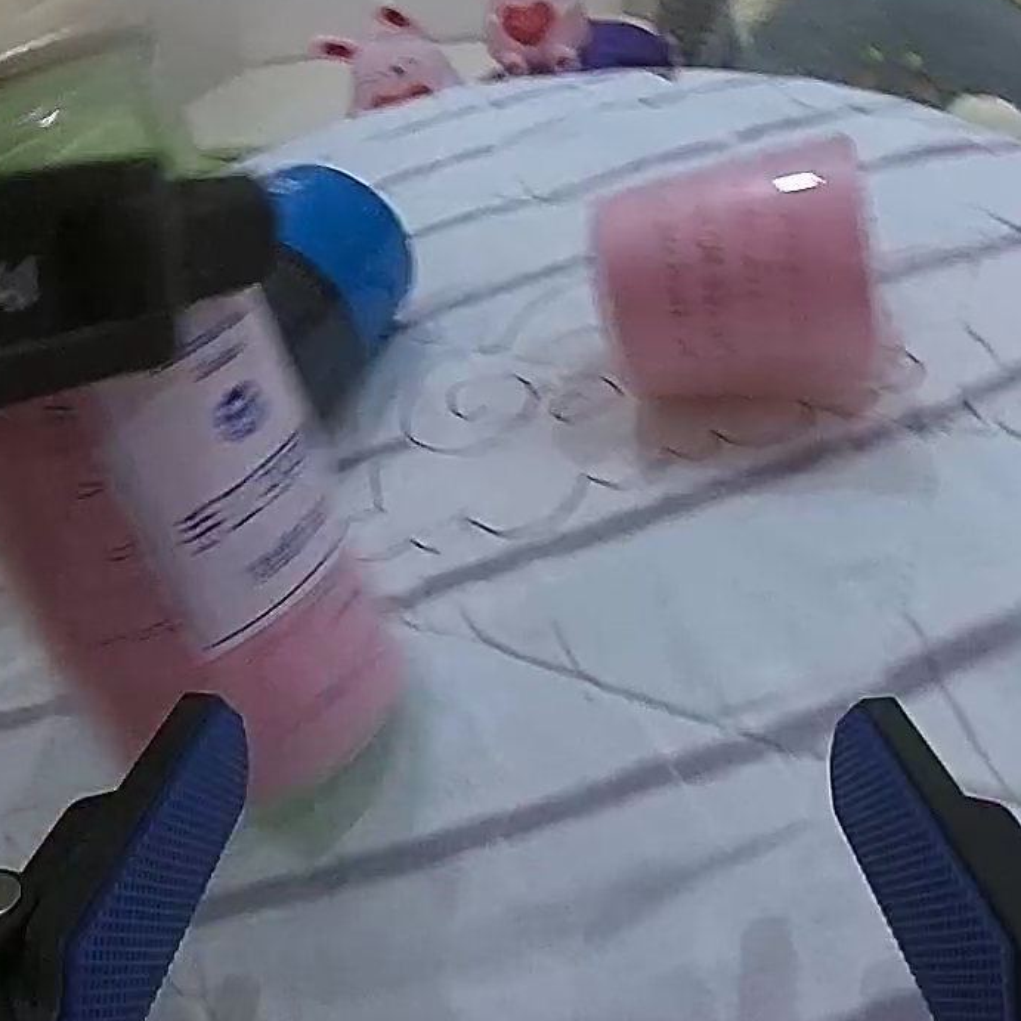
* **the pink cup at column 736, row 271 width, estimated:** 7 centimetres
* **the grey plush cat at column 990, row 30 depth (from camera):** 68 centimetres
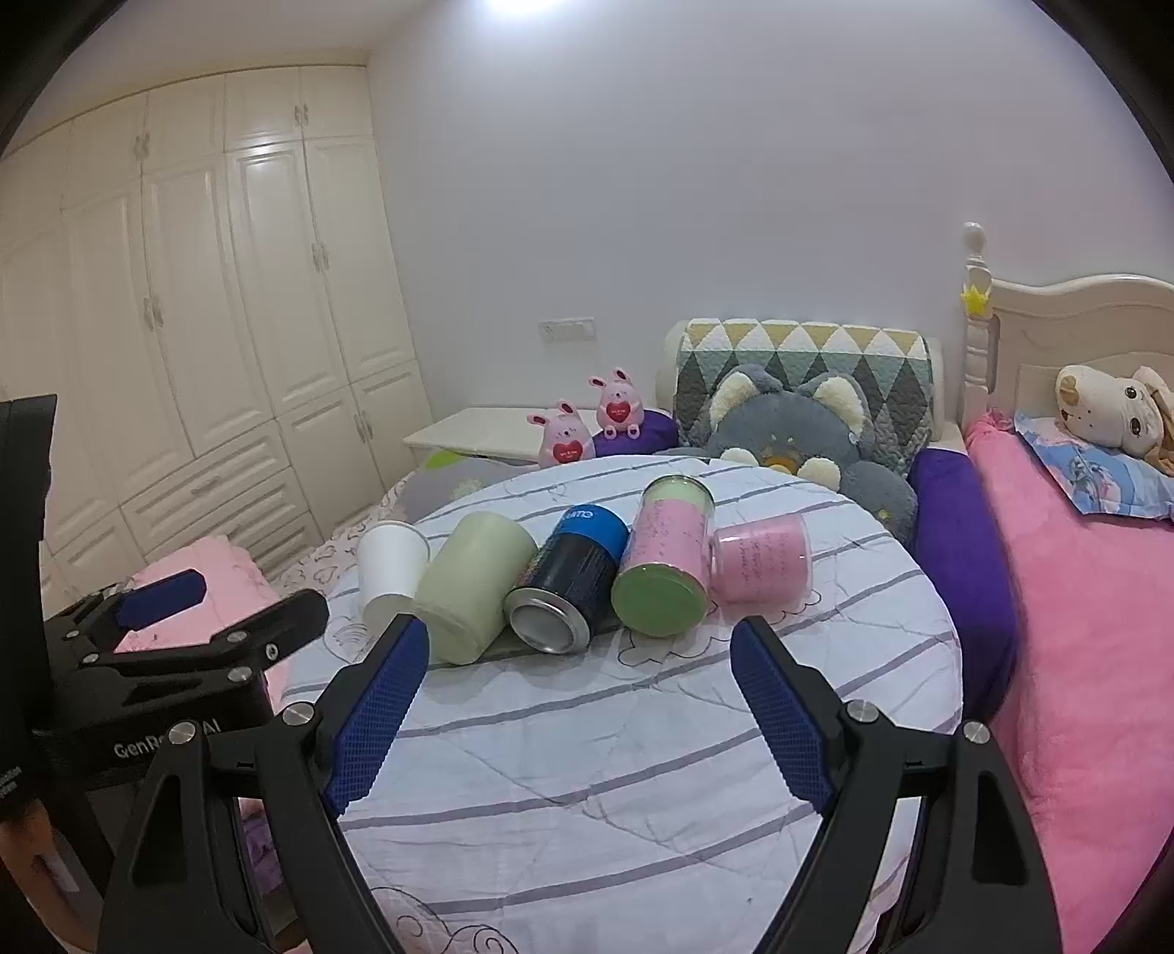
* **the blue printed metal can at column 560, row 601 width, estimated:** 6 centimetres
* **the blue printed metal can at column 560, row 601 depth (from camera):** 29 centimetres
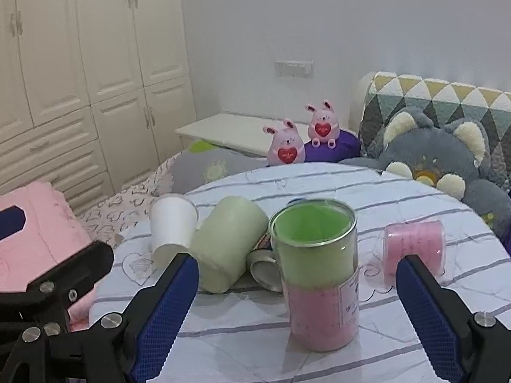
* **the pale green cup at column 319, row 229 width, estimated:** 6 centimetres
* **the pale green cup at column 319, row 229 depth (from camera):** 26 centimetres
